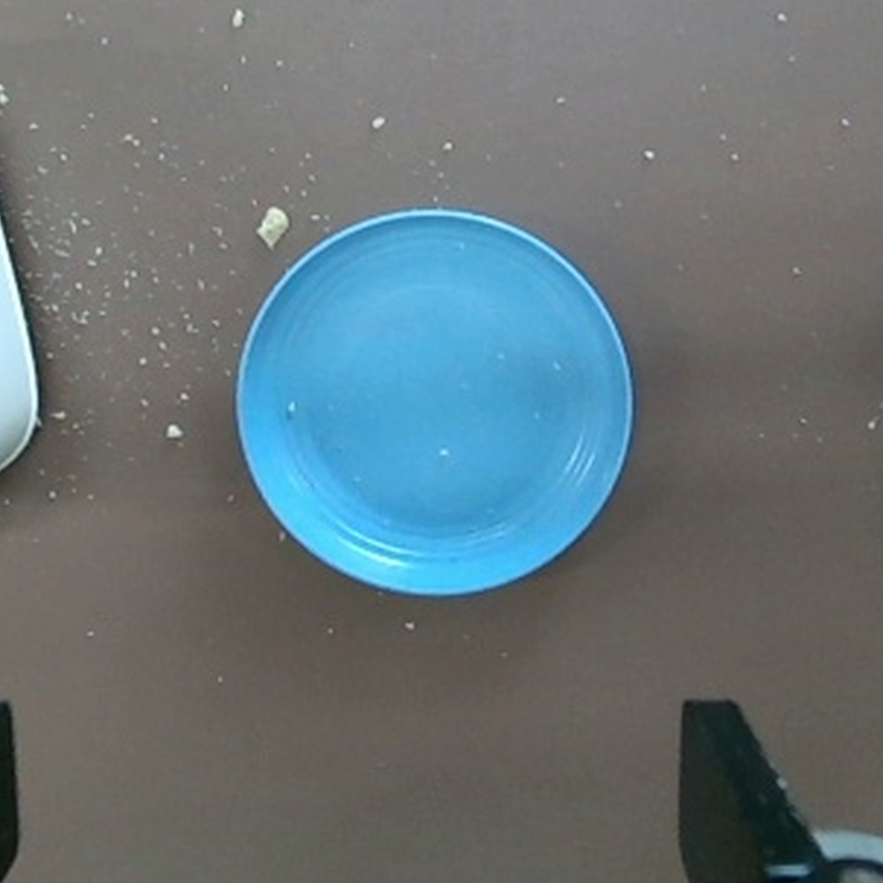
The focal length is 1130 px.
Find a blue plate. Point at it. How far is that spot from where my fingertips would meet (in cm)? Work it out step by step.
Where the fingertips would meet: at (352, 724), depth ≈ 16.4 cm
Blue plate: at (435, 394), depth ≈ 58.4 cm
Ahead = object depth − fingertip depth = 58.4 − 16.4 = 42.0 cm
Right of the fingertips ≈ 1.7 cm
Down from the fingertips ≈ -1.2 cm
Distance = √(ahead² + right² + down²) = √(42.0² + 1.7² + (-1.2)²) = 42.1 cm
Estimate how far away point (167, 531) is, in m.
0.61
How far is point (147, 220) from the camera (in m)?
0.58
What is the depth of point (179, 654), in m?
0.62
